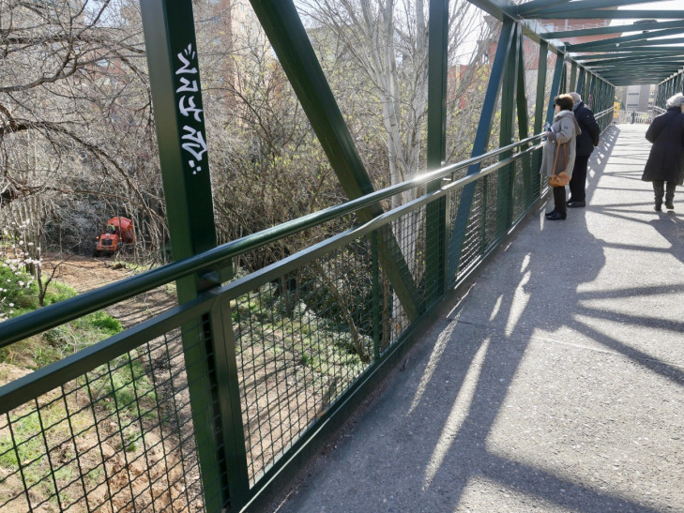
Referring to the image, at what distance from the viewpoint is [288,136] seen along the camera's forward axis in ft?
32.6

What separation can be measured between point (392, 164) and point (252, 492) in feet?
24.9

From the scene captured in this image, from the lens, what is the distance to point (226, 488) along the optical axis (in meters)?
2.09

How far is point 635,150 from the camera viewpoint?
1787 centimetres

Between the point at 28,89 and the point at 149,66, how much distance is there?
524 centimetres

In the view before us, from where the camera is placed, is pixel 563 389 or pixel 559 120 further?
pixel 559 120

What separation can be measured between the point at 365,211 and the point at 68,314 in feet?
6.42

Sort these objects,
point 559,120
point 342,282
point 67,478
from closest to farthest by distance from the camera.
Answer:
point 342,282
point 67,478
point 559,120

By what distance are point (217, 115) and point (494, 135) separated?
25.5 ft

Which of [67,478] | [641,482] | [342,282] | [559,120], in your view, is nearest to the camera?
[641,482]

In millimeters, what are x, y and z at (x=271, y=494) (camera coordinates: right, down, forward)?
(-310, 1050, 2353)

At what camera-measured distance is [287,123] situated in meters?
10.0

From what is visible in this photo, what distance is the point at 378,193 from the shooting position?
2.99 meters

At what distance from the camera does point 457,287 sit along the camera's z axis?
4621mm

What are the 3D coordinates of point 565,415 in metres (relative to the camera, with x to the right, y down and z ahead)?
(1.23, 0.88, 2.96)

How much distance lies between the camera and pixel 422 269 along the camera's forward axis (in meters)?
4.55

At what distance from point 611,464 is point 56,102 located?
6963mm

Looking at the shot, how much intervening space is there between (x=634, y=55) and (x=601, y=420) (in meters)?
14.4

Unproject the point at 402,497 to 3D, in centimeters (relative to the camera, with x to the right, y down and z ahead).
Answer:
(27, 106, 236)

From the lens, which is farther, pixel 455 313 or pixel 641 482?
pixel 455 313

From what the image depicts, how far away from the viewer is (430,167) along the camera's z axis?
4.29m

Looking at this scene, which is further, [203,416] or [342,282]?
[342,282]

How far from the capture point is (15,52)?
5714 mm
